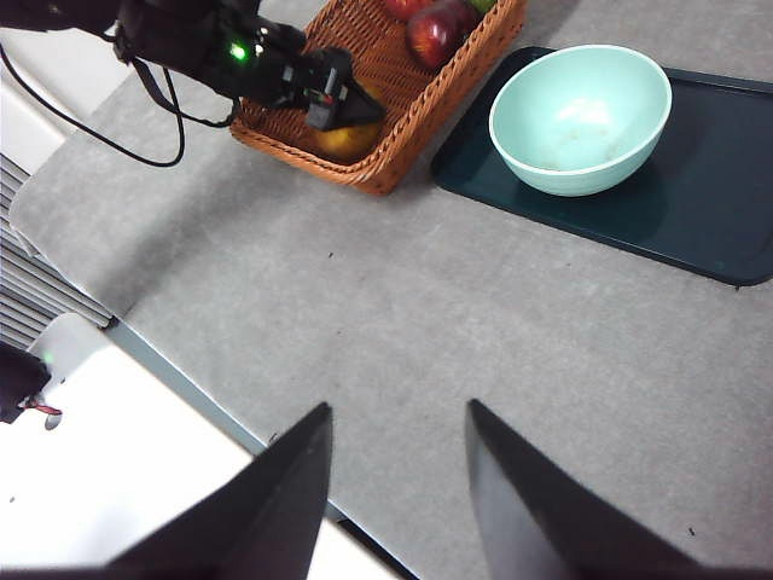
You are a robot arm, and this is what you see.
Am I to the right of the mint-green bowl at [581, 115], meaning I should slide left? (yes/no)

No.

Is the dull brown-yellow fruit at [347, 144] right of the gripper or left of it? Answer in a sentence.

Aligning the TCP with the dull brown-yellow fruit at [347, 144] requires a shift to the left.

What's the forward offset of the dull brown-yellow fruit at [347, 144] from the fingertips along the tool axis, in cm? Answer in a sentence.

In the gripper's forward direction, the gap from the tips to the dull brown-yellow fruit at [347, 144] measures 39.4 centimeters.

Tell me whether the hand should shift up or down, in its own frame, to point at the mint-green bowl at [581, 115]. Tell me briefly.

It's up.

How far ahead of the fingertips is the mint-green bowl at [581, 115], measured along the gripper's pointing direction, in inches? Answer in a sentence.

For the fingertips to be even with the mint-green bowl at [581, 115], the arm must advance 13.6 inches.

